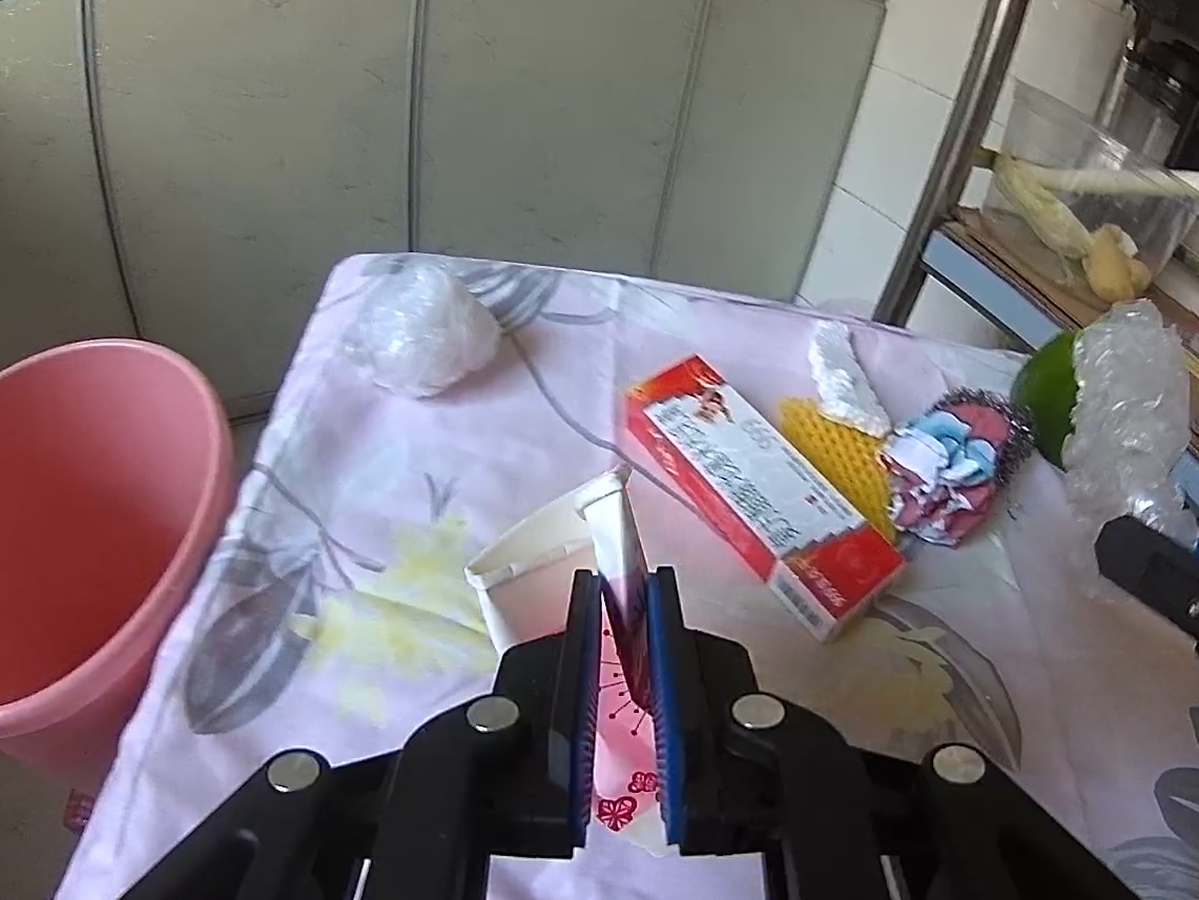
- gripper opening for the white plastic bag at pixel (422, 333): 6cm.
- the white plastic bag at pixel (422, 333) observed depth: 27cm.
